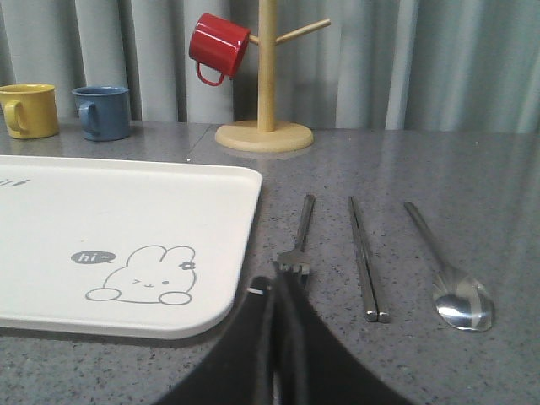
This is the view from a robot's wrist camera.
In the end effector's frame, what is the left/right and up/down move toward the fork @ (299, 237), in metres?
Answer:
Right by 0.021 metres, then down by 0.082 metres
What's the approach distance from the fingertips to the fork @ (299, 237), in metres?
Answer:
Approx. 0.206 metres
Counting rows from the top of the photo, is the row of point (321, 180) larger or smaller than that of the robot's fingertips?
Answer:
Smaller
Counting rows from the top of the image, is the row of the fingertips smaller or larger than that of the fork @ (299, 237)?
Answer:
Larger
